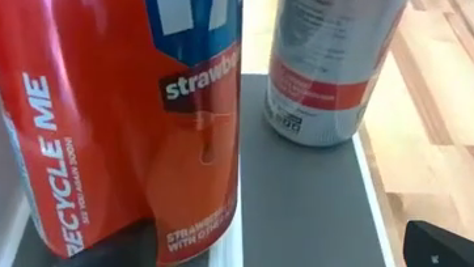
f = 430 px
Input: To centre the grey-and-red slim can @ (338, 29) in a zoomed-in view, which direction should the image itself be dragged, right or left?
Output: left
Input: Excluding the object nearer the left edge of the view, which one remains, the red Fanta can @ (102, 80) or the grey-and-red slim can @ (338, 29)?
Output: the grey-and-red slim can
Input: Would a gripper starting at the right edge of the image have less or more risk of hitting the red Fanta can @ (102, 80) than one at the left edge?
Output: less
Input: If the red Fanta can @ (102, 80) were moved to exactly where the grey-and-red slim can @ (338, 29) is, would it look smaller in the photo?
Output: yes
